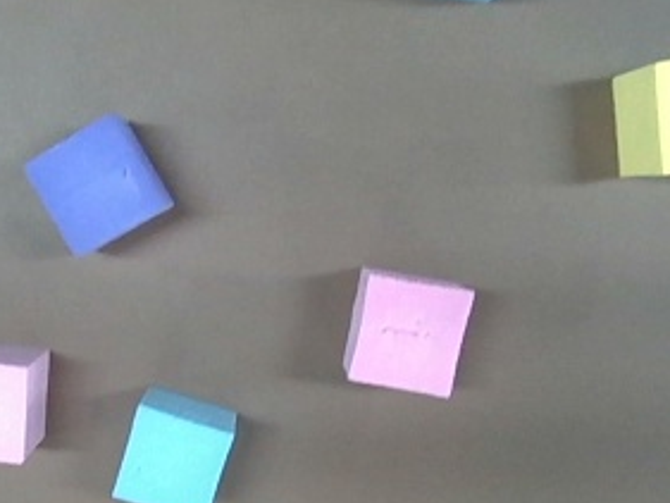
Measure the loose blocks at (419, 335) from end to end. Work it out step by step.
Physical size ≈ 6.6 cm
Edges: (351, 324), (464, 343)
Size in pixels = √((464 - 351)² + (343 - 324)²) = 115 px
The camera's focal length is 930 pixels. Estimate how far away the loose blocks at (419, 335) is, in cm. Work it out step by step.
Depth = focal length · physical size / size in pixels = 930 · 6.6 / 115 = 53.4 cm
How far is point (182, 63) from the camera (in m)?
0.565
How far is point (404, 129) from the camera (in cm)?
56.8
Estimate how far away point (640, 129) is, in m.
0.529
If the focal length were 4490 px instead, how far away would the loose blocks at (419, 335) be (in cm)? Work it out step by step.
Depth = focal length · physical size / size in pixels = 4490 · 6.6 / 115 = 257.7 cm
